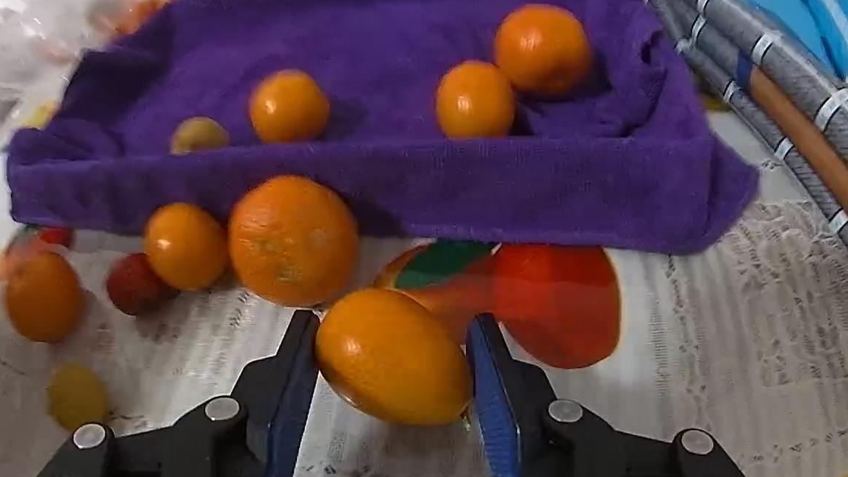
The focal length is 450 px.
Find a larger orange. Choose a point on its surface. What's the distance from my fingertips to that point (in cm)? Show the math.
Where the fingertips would meet: at (398, 335), depth ≈ 12.9 cm
Larger orange: at (293, 231), depth ≈ 13.1 cm
Ahead = object depth − fingertip depth = 13.1 − 12.9 = 0.2 cm
Right of the fingertips ≈ -3.1 cm
Down from the fingertips ≈ -3.0 cm
Distance = √(ahead² + right² + down²) = √(0.2² + (-3.1)² + (-3.0)²) = 4.3 cm
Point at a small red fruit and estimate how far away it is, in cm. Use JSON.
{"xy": [134, 285], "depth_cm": 14.8}
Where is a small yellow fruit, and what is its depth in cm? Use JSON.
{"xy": [76, 395], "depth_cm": 11.8}
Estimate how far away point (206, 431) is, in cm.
6.6
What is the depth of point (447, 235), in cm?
15.4
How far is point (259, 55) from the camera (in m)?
0.272
